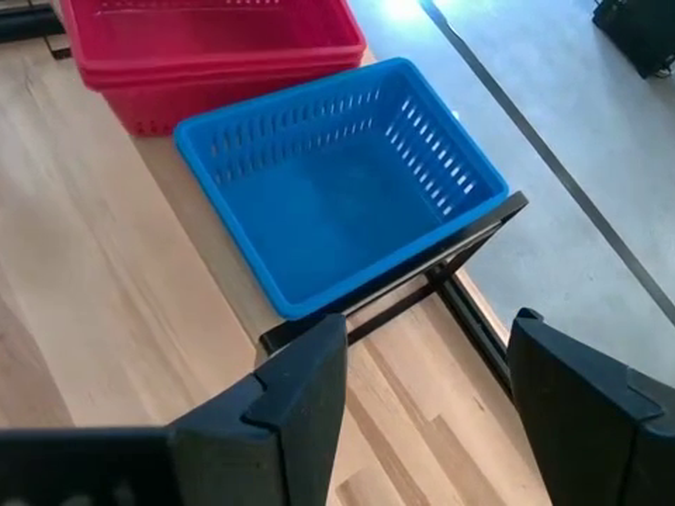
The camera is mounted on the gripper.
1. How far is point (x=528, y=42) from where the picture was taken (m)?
2.08 m.
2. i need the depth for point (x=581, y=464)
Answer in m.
Close to 0.07 m.
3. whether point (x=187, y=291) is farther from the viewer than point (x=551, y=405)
yes
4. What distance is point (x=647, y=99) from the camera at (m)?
That's 2.13 m.
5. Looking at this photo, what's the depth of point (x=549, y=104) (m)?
Somewhere near 1.93 m.
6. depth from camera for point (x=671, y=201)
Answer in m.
1.85 m from the camera.
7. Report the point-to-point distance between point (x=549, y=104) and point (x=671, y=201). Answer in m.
Somewhere around 0.69 m.
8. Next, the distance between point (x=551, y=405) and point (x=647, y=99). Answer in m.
Roughly 2.68 m.
